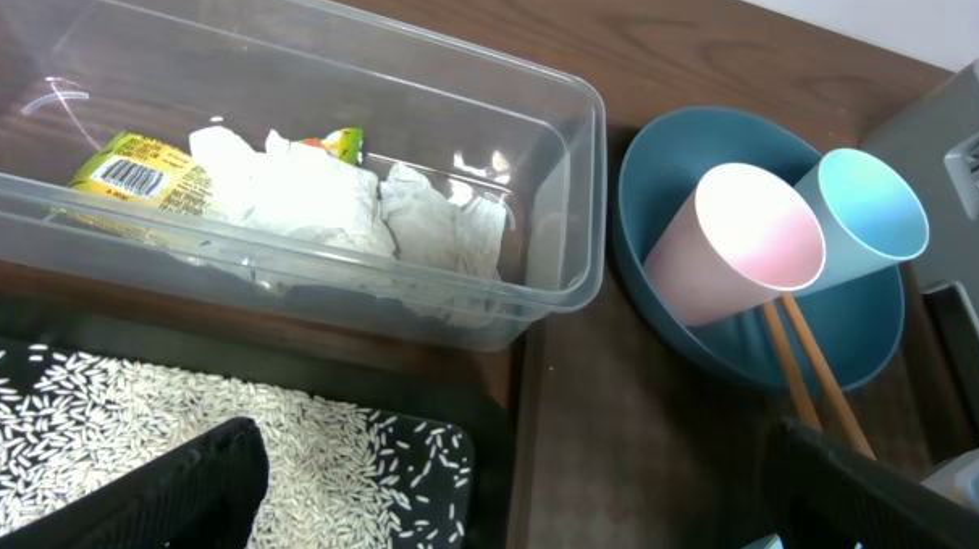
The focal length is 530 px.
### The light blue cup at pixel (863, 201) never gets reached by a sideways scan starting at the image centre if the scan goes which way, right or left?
Left.

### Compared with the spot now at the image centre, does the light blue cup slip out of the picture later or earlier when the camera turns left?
Earlier.

